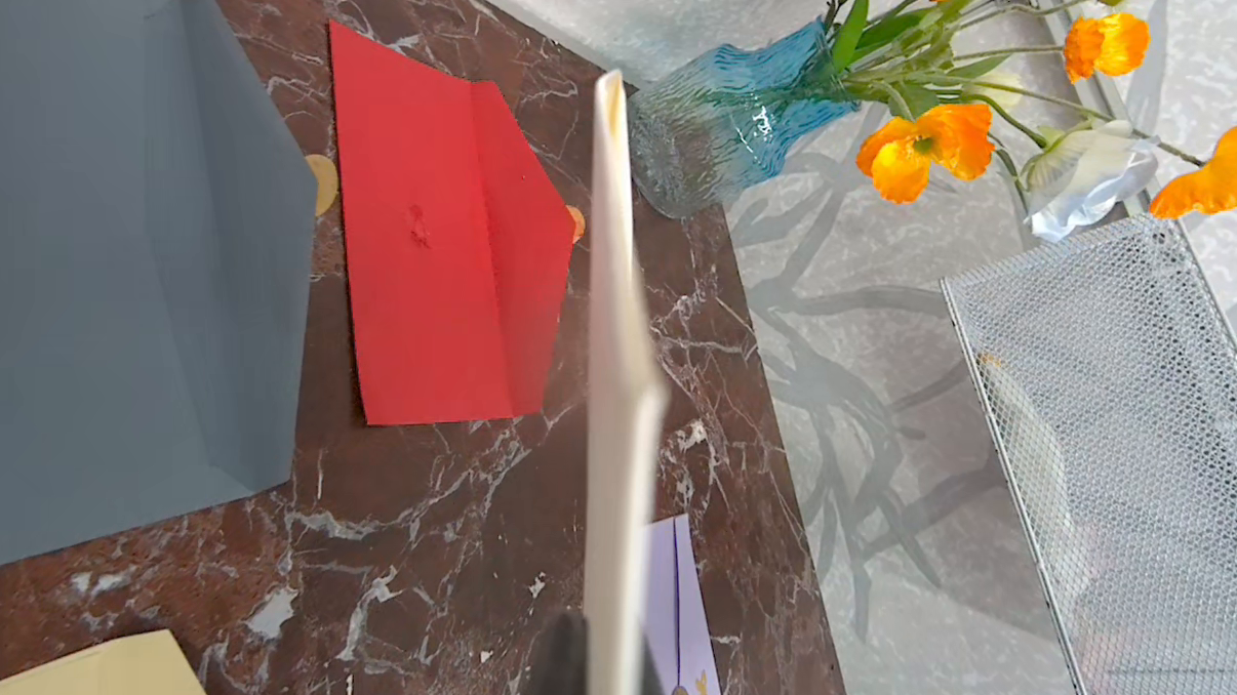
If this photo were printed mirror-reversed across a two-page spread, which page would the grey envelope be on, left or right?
right
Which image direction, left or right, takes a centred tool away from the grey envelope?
right
